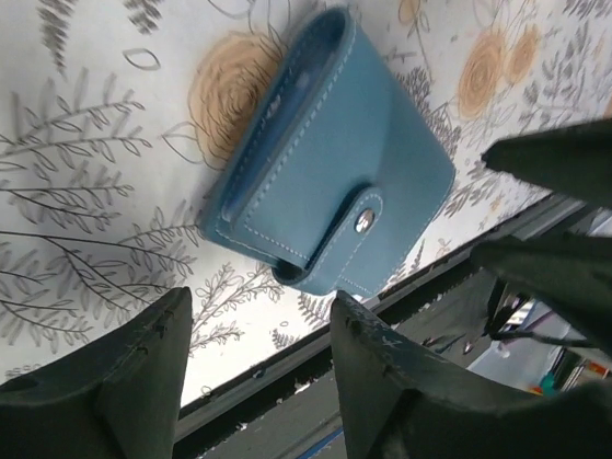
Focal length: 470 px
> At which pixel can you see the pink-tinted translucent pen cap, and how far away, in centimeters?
Not in this picture.
